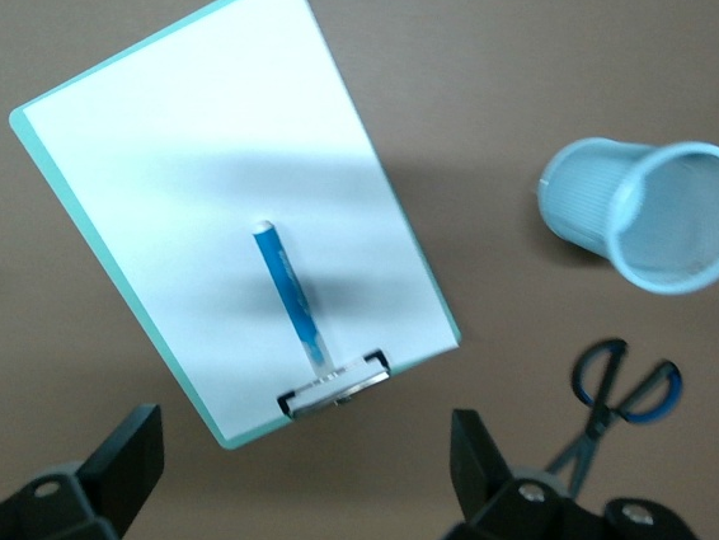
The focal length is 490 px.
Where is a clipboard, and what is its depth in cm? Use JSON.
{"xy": [220, 126], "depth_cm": 35.1}
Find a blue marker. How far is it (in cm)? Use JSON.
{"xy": [268, 240], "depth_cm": 36.1}
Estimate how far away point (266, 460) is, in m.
0.42
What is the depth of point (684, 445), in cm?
43.9
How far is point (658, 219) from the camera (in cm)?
35.2
